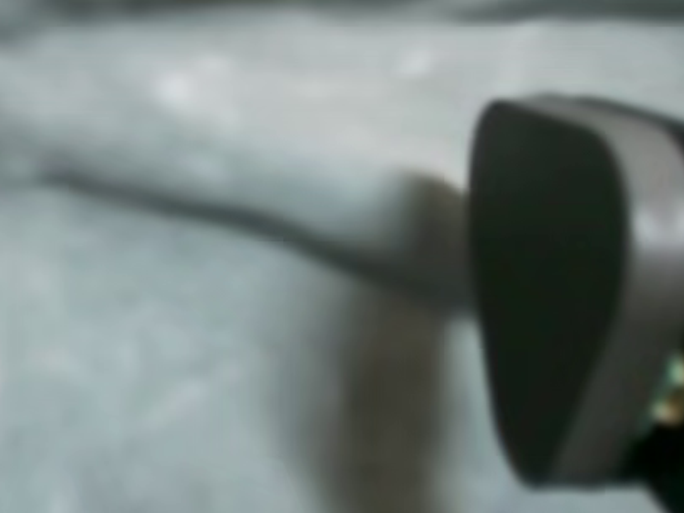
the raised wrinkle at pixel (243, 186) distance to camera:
11.2 centimeters
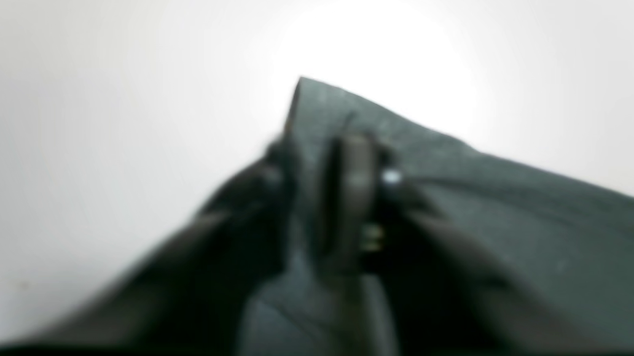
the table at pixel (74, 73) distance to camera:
11.4 centimeters
